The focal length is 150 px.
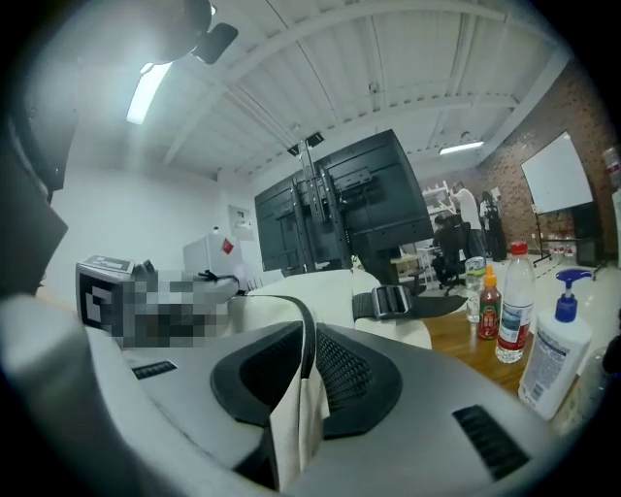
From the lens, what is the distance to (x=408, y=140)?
2334 millimetres

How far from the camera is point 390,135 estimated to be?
70.4cm

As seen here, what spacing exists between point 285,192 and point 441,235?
2407mm

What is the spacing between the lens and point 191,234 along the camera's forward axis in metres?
1.723

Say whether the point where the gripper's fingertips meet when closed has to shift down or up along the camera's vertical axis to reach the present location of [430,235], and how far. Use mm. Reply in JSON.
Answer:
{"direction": "up", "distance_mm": 120}

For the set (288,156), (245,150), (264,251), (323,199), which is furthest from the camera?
(288,156)

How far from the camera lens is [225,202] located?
84.72 inches

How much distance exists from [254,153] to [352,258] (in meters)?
2.502

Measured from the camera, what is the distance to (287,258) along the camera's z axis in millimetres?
1031

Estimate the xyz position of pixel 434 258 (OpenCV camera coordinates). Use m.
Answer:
(2.176, 0.174, 2.139)

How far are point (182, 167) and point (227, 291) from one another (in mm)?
2772

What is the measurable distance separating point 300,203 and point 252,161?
87.04 inches

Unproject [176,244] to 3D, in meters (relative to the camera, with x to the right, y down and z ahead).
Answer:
(-1.745, -0.061, 1.516)

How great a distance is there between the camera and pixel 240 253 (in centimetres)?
178.4

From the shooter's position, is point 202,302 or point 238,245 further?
point 238,245

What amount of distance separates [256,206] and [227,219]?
1167 mm

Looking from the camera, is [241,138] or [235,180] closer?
[241,138]

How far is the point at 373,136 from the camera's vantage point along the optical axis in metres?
0.756

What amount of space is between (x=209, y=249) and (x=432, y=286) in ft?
11.821

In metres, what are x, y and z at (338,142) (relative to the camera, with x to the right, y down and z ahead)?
(0.473, -1.829, 2.177)

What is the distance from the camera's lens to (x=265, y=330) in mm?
93

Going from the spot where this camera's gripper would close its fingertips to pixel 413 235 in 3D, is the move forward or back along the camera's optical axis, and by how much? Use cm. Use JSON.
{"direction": "forward", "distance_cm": 53.3}

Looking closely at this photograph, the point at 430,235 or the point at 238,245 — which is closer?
the point at 430,235

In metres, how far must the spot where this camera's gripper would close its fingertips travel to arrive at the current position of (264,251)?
1.151

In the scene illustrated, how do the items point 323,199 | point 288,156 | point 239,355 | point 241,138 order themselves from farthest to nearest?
1. point 288,156
2. point 241,138
3. point 323,199
4. point 239,355

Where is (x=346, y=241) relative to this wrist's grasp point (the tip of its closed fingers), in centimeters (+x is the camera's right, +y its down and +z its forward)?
(18.9, -9.1, 61.5)

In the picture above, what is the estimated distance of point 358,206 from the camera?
0.790 metres
